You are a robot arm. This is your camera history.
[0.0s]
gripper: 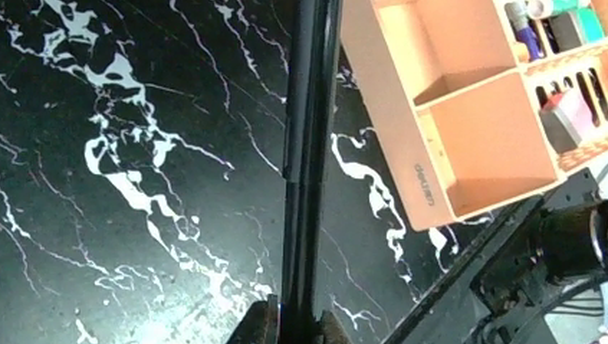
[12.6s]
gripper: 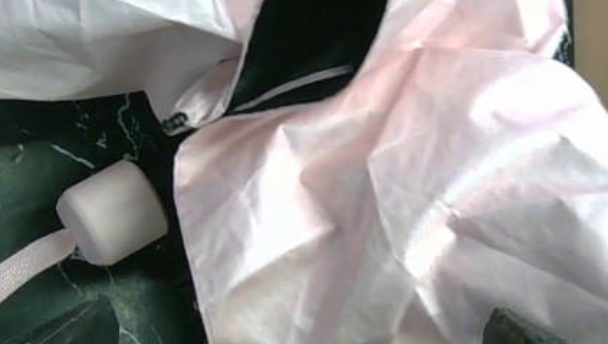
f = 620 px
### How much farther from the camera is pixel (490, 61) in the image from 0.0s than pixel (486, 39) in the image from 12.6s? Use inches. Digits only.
10.1

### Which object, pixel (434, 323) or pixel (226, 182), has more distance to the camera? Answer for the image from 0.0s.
pixel (434, 323)

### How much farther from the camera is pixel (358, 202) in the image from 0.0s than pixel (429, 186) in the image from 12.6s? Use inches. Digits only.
11.6

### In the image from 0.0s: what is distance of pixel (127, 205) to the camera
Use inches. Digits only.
13.9

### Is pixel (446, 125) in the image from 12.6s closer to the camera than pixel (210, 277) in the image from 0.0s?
Yes.

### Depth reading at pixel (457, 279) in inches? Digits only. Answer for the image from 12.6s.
6.0

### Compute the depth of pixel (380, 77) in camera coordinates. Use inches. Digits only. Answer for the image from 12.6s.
6.7

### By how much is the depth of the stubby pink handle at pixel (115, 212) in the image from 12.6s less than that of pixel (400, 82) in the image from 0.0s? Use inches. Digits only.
9.7

